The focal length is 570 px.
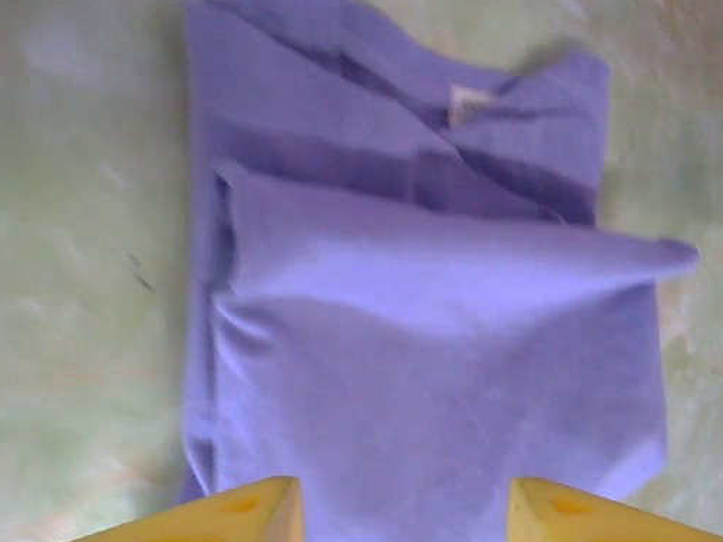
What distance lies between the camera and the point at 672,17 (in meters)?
0.306

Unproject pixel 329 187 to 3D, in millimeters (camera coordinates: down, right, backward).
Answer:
(-26, -10, -181)

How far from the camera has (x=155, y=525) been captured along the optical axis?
0.239ft

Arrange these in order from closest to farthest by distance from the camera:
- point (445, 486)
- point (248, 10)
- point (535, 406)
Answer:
point (248, 10) < point (445, 486) < point (535, 406)

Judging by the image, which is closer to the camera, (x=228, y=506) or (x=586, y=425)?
(x=228, y=506)

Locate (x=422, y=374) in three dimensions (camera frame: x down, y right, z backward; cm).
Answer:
(3.8, 2.2, -20.4)

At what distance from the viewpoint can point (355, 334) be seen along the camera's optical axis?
0.609 ft

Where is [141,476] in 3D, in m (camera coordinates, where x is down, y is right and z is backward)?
(0.067, -0.072, -0.185)

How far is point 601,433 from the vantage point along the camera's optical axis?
23.5 cm

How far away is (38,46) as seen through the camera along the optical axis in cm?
16.0

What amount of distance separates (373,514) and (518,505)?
120 millimetres

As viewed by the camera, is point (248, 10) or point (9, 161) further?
point (248, 10)

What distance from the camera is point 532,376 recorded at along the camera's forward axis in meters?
0.230

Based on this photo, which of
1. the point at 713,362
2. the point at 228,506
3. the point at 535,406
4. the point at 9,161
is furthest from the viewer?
the point at 713,362

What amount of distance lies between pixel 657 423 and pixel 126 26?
0.853 ft

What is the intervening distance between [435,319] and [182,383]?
8.9 cm

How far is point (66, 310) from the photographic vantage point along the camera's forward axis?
17.0cm

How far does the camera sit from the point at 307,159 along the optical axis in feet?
0.589

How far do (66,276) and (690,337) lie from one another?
0.359 m

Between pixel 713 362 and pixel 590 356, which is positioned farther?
pixel 713 362

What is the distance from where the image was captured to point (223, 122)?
16.8cm

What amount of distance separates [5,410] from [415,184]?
0.481ft
